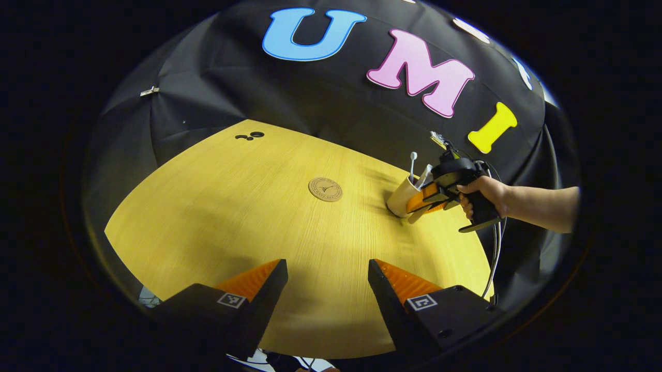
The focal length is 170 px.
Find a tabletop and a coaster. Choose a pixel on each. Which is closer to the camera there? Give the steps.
Tabletop: pixel (248, 228), depth ~ 26.3 cm
Coaster: pixel (325, 189), depth ~ 42.1 cm
Depths: 26.3 < 42.1
Closer to the camera: tabletop
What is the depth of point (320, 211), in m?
0.36
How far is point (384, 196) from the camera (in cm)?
48.1
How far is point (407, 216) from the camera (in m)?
0.42
